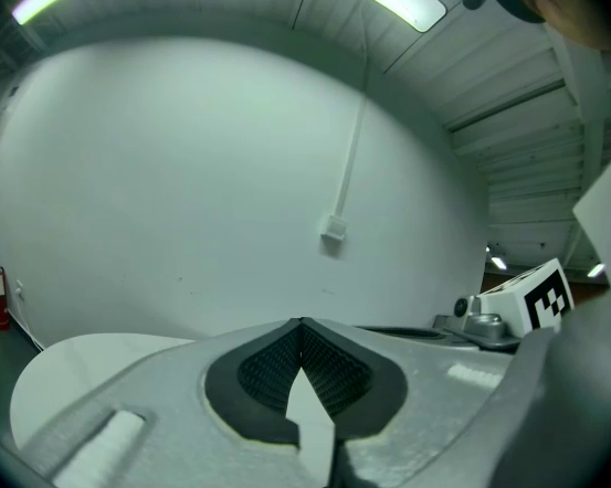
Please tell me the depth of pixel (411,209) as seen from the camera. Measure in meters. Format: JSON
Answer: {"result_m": 0.863}
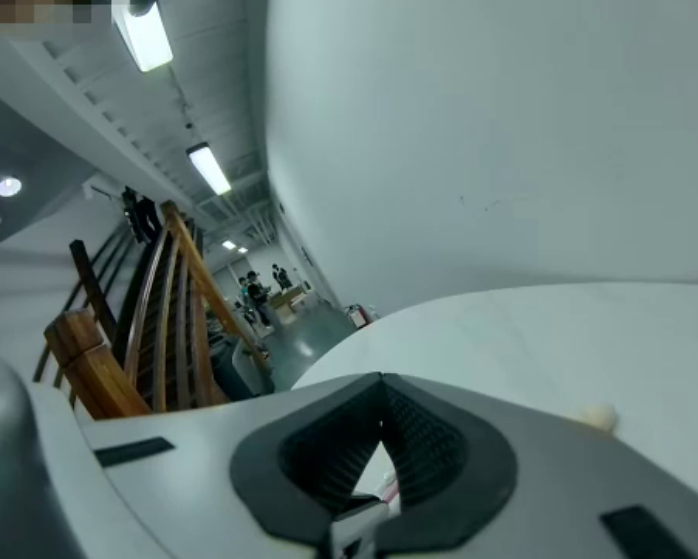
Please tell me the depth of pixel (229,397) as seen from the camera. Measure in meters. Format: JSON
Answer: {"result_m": 1.999}
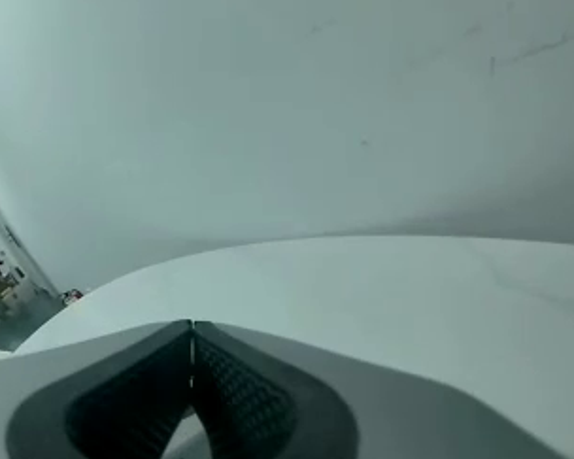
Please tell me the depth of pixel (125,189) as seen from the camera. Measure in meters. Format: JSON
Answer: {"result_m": 0.633}
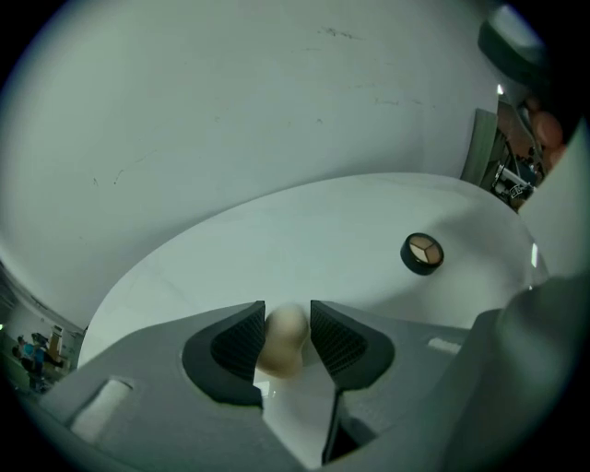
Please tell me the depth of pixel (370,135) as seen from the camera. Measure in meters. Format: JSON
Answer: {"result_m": 0.272}
